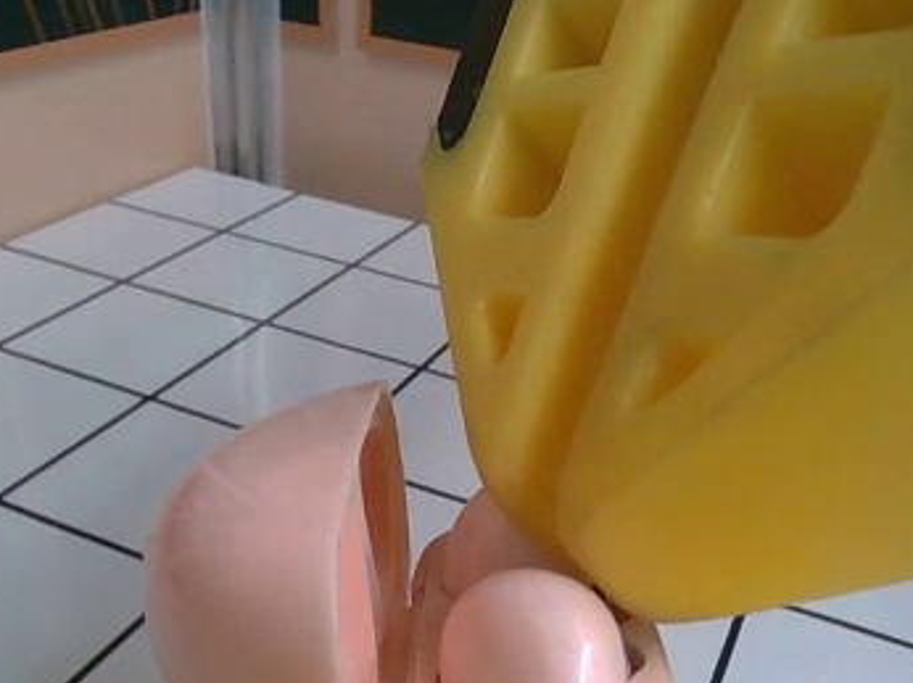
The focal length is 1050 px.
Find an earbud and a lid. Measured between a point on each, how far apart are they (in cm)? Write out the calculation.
Earbud: at (529, 642), depth ≈ 6.5 cm
Lid: at (278, 560), depth ≈ 6.3 cm
Gap across the image ≈ 1.6 cm
Depth gap = 6.5 − 6.3 = 0.2 cm
Total distance = √(gap across the image² + depth gap²) = √(1.6² + 0.2²) = 1.6 cm
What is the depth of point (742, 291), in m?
0.064
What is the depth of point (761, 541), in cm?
6.9
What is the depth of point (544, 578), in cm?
6.9
